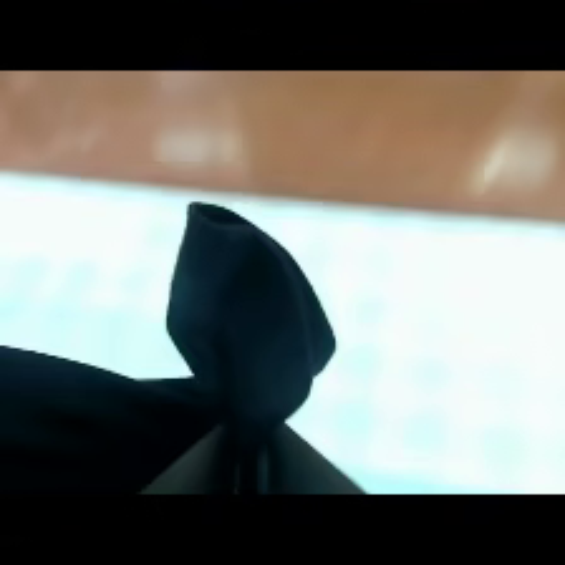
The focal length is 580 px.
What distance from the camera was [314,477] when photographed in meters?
0.140
